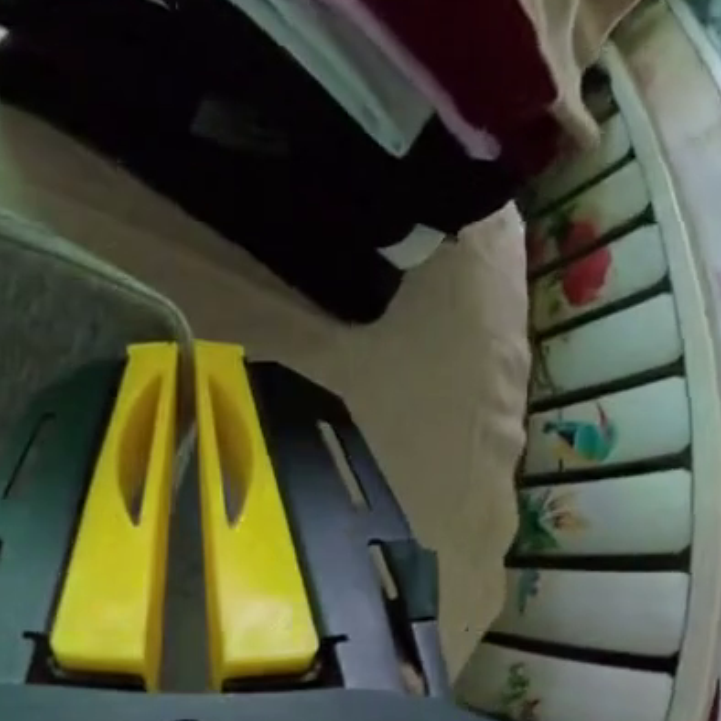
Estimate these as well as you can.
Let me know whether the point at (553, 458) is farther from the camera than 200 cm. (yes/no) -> No.
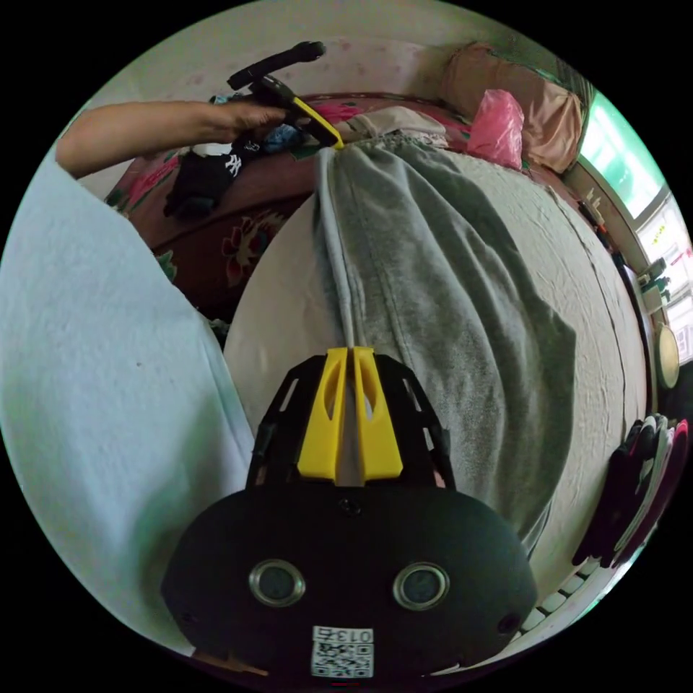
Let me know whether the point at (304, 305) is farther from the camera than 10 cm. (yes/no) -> Yes.
